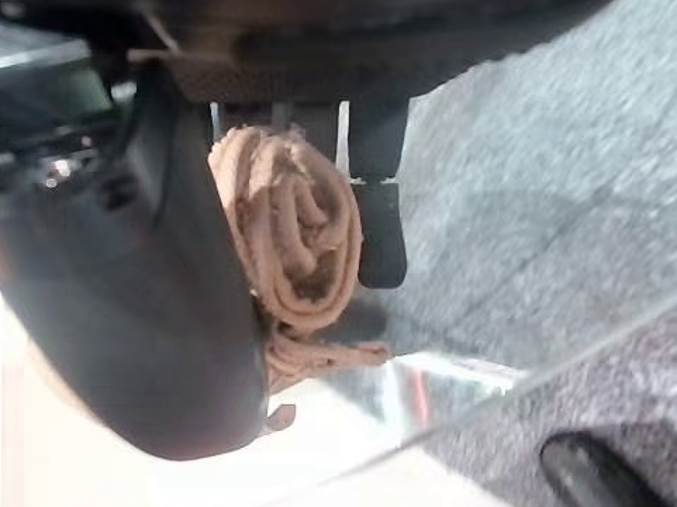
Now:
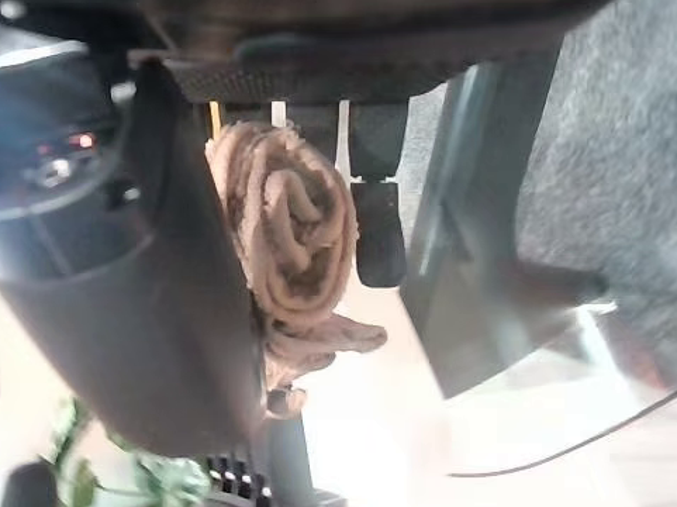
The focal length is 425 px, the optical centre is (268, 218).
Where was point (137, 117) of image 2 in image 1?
on the gripper
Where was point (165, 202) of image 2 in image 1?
on the gripper
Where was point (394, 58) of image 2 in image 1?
on the gripper
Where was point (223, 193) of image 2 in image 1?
moved
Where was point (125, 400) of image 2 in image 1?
on the gripper
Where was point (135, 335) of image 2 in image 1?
on the gripper
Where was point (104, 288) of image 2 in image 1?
on the gripper
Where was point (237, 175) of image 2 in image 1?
moved
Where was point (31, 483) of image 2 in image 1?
out of view
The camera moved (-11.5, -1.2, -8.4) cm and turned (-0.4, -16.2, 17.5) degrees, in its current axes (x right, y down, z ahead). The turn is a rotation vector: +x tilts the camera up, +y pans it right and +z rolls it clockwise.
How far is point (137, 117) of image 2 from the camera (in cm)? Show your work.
Same point in image 1: it moves with the camera, so can't triangulate
Depth by eye: about 5.8 cm
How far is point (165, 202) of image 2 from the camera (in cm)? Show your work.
Same point in image 1: it moves with the camera, so can't triangulate
Depth by eye: about 6.2 cm
